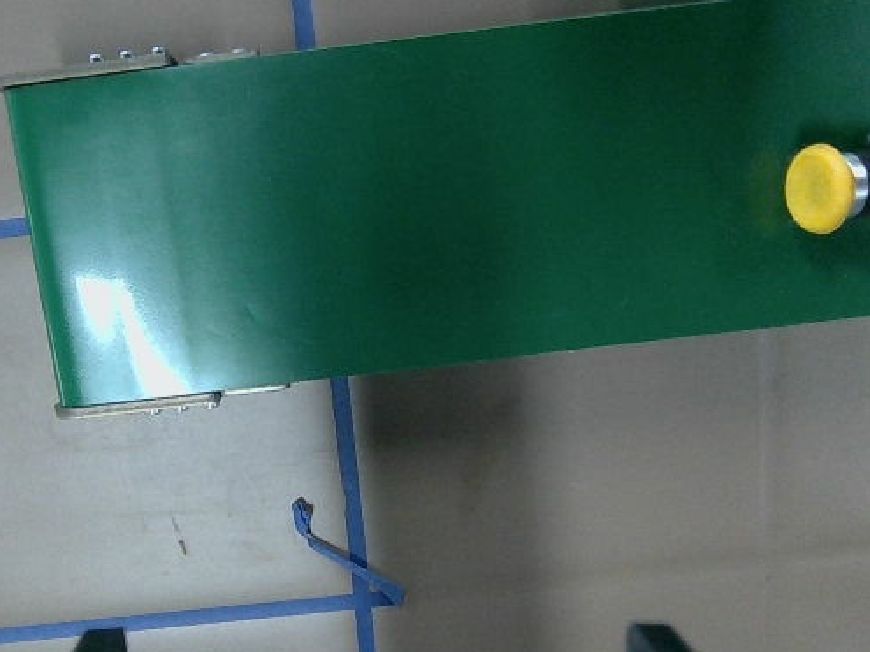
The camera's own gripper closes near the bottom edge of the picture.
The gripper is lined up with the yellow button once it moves 20.5 centimeters right and 10.7 centimeters up.
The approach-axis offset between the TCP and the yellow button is 20.3 centimeters.
